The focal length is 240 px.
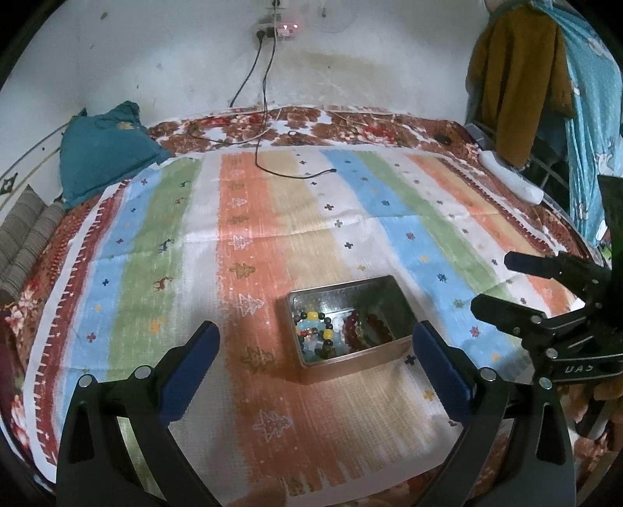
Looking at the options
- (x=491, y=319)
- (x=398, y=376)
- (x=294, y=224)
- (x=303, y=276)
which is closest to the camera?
(x=491, y=319)

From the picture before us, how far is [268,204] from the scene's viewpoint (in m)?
0.49

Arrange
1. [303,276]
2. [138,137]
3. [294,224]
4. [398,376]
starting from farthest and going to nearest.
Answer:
[138,137]
[294,224]
[303,276]
[398,376]

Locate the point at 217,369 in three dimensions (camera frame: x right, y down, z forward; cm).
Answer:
(-11.5, 13.1, 24.1)

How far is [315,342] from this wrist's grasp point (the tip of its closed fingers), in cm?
17.1

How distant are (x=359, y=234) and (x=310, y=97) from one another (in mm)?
828

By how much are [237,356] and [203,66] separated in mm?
1078

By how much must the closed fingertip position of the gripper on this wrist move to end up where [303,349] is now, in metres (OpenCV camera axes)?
(-0.015, 0.077, 0.148)

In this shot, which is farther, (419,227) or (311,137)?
(311,137)

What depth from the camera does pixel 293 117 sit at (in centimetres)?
87.0

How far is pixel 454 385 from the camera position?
66 millimetres

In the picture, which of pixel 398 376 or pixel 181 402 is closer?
pixel 181 402

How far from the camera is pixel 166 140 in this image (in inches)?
27.46

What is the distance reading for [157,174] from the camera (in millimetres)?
544

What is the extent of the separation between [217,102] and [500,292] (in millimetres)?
1179

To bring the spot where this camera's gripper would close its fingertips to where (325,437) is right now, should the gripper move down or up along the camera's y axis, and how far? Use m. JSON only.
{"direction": "down", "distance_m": 0.156}

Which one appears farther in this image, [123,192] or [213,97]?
[213,97]

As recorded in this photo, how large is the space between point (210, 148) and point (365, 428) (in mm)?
840

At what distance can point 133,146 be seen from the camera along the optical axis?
1.841 ft

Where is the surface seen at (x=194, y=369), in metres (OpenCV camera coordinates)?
(-0.050, 0.046, 0.081)

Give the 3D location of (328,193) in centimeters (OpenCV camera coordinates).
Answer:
(2.9, -14.9, 54.4)

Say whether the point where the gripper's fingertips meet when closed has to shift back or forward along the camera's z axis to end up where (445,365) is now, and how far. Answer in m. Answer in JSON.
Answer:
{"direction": "back", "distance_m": 0.056}

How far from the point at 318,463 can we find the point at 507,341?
1.139 ft

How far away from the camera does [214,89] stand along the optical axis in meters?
0.77

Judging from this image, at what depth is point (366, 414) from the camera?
0.22m

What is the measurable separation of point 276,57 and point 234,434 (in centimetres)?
116.9

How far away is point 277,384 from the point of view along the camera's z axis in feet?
0.80
